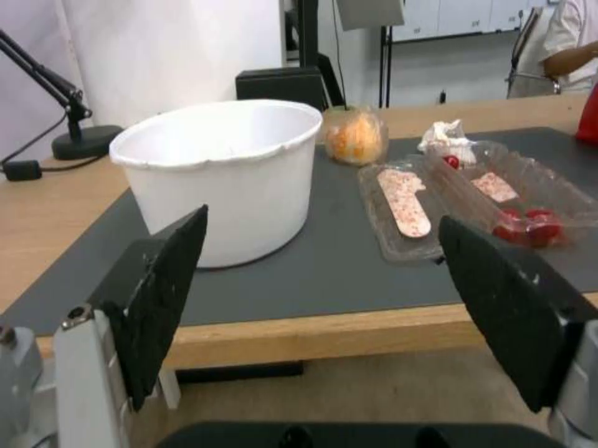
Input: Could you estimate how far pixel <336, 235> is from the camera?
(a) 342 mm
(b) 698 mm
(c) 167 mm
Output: (a) 342 mm
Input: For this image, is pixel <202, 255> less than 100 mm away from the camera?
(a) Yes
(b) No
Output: (b) No
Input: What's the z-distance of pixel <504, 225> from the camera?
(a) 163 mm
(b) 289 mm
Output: (b) 289 mm
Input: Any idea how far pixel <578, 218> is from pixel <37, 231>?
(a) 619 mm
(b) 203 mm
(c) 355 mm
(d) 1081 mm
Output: (a) 619 mm
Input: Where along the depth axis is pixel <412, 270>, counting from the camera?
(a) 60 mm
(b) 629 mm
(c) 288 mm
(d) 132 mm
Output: (c) 288 mm
